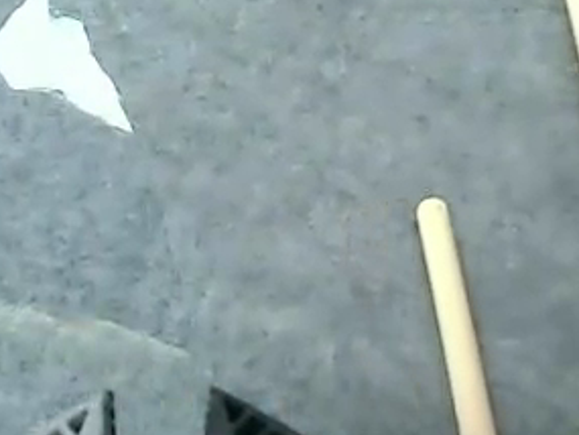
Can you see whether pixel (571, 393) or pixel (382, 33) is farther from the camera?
Pixel (382, 33) is further.
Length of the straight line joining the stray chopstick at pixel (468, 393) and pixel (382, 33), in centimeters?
My estimate is 7.2 cm.
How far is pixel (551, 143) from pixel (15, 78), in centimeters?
Around 10.3 cm.
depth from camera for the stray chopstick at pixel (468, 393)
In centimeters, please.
Looks like 15.7 cm.
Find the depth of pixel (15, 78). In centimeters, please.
Somewhere near 17.7 cm.
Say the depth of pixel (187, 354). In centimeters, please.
Maybe 15.8 cm.
